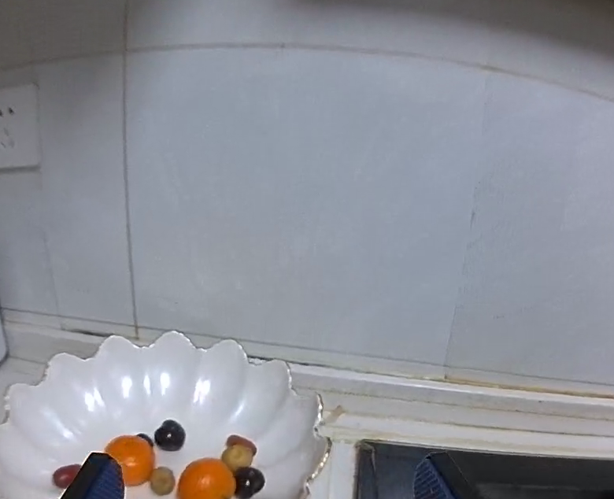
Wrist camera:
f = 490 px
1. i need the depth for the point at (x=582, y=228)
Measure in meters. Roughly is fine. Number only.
0.42
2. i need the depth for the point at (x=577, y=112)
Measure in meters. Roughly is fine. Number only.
0.39
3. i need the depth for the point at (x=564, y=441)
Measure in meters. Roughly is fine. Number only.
0.46
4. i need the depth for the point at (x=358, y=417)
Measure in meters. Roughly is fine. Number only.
0.48
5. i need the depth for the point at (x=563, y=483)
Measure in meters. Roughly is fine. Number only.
0.38
